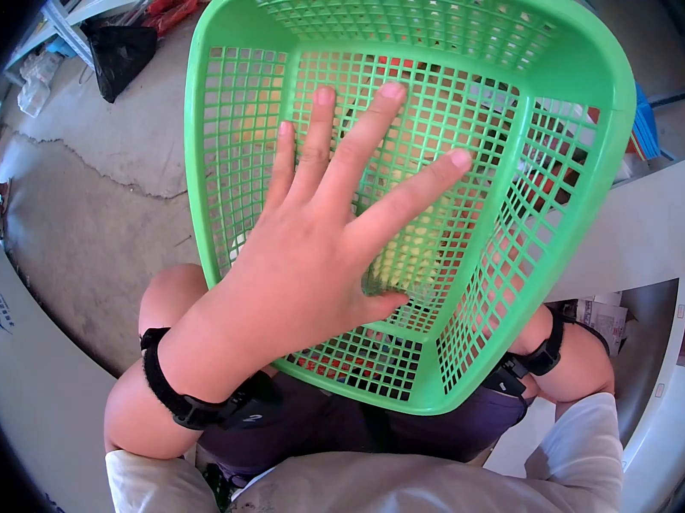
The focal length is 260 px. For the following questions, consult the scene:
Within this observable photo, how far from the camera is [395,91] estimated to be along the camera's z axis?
0.412 feet

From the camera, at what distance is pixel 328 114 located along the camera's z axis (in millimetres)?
149

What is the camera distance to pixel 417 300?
0.20m

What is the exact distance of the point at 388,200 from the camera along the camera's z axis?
0.414 ft

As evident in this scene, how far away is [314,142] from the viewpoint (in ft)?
0.50

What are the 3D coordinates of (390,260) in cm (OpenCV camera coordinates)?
(3.3, 0.3, 18.0)

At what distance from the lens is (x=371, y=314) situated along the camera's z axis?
0.587 ft

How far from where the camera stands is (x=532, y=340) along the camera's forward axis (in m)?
0.18

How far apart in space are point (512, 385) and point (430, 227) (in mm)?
209

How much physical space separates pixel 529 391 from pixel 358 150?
365 mm

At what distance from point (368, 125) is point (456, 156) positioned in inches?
2.00

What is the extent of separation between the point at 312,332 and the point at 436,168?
113 millimetres

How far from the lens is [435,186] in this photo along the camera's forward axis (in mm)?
124

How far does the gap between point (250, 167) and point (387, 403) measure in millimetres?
218

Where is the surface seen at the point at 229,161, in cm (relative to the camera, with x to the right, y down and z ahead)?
(-7.7, -6.3, 15.7)

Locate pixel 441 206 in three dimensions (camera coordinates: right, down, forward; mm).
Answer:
(59, -30, 148)

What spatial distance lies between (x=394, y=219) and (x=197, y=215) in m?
0.13

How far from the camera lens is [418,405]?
0.19 metres
